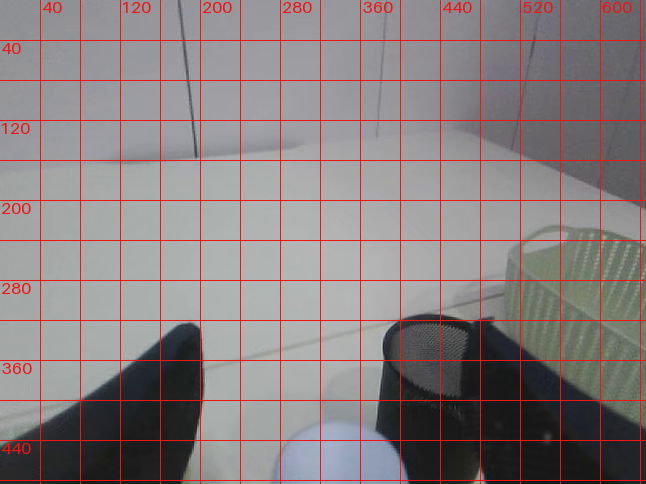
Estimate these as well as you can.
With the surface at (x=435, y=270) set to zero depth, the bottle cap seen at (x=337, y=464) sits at -46.5 centimeters.
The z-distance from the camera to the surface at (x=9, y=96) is 78.3 centimeters.
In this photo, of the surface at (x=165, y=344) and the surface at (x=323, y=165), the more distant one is the surface at (x=323, y=165).
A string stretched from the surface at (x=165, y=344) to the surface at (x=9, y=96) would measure 84.8 centimeters.
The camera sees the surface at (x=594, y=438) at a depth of 7.2 centimeters.
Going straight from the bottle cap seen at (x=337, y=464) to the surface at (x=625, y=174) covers 136.8 centimeters.
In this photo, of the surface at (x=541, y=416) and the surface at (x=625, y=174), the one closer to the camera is the surface at (x=541, y=416).
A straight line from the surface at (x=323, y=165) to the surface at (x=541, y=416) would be 83.6 centimeters long.
